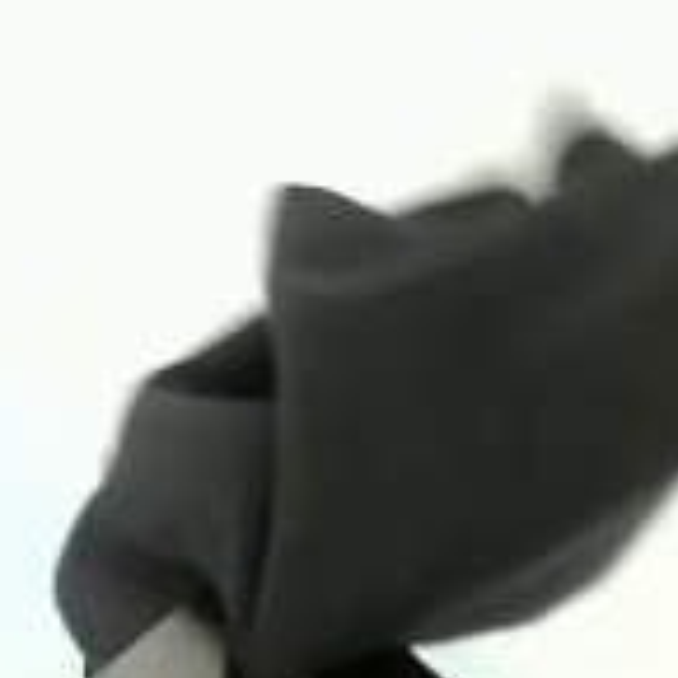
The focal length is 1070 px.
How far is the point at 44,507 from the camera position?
531 millimetres

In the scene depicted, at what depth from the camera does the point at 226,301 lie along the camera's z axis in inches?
18.77

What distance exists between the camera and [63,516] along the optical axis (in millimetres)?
525

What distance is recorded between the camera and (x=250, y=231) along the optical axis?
0.455 metres

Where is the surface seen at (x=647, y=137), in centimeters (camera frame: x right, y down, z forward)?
(10.6, -6.9, 38.4)

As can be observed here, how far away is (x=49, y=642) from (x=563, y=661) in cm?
26.1

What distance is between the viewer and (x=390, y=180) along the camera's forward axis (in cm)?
42.1

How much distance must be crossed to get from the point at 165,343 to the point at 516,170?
18.3 centimetres

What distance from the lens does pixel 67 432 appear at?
0.524m

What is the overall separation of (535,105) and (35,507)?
1.027 ft

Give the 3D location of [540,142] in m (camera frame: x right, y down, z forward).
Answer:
(0.072, -0.071, 0.398)

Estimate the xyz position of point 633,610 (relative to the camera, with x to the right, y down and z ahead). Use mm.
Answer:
(112, 104, 415)

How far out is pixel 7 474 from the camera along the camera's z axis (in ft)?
1.775

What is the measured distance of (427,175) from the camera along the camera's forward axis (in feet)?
1.364

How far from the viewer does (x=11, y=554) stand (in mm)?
539
